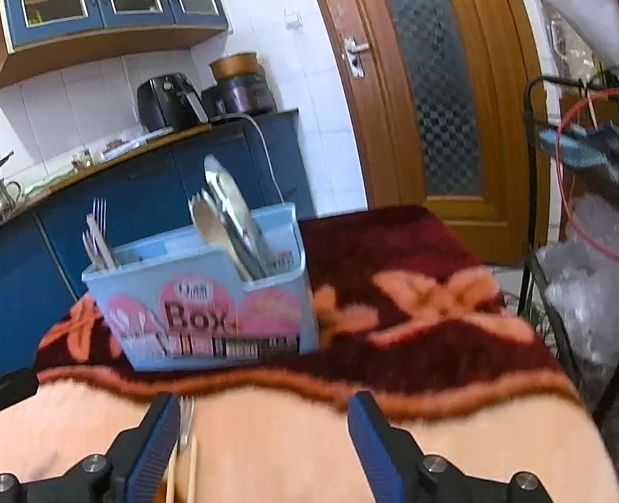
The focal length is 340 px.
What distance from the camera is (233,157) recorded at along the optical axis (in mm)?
1211

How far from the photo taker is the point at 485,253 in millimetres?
1391

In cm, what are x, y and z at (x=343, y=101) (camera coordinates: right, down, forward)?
(17.0, -68.6, 143.6)

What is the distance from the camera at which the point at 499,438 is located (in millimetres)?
156

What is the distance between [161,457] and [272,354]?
0.197m

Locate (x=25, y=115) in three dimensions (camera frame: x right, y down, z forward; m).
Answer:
(-1.036, -0.595, 0.881)

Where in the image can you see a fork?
[185,419]

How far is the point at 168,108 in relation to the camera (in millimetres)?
1151

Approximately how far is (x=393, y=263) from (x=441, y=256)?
0.057m

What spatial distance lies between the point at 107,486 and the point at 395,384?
0.646 feet

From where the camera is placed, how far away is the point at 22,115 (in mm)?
871

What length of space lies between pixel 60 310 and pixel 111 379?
22.53 inches

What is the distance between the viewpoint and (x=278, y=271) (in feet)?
0.988

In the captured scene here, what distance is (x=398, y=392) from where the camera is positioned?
0.207m

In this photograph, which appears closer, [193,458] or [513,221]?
[193,458]

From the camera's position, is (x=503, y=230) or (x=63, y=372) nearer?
(x=63, y=372)

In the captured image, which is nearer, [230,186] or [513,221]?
[230,186]

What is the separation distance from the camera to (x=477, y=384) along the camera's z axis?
0.198 m
